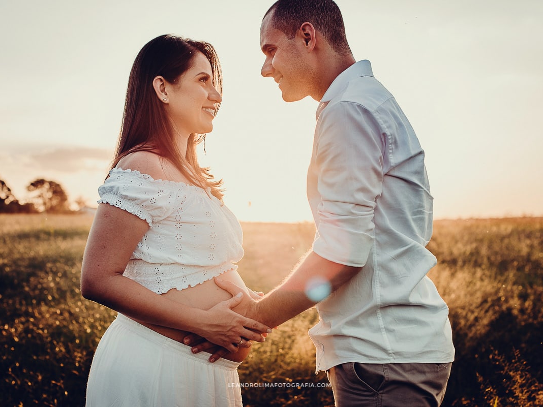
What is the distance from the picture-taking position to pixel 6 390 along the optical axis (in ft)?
14.3

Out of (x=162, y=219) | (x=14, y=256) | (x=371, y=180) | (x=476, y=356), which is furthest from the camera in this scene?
(x=14, y=256)

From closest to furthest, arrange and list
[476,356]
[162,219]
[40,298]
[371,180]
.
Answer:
1. [371,180]
2. [162,219]
3. [476,356]
4. [40,298]

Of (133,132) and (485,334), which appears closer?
(133,132)

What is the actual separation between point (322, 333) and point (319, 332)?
1.7 inches

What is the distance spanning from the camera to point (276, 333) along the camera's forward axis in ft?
16.7

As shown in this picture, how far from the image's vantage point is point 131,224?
2.02 m

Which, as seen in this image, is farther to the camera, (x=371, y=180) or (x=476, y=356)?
(x=476, y=356)

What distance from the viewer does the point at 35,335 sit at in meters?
5.31

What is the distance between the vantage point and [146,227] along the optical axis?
6.82 ft

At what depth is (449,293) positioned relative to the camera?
20.9ft

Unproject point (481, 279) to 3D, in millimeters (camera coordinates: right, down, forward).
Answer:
(3411, 1232, 7255)

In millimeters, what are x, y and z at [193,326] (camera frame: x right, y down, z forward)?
(-365, 580, 2126)

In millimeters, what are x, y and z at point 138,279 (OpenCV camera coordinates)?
(-638, 365, 2162)

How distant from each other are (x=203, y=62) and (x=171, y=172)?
30.0 inches

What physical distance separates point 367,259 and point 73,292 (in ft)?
20.5

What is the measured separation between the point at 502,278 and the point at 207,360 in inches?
244

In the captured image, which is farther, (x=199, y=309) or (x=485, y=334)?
(x=485, y=334)

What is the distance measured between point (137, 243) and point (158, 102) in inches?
33.8

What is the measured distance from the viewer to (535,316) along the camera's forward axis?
5.77 metres

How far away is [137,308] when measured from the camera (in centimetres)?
204

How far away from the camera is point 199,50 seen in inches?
106

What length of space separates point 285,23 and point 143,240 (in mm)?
1299
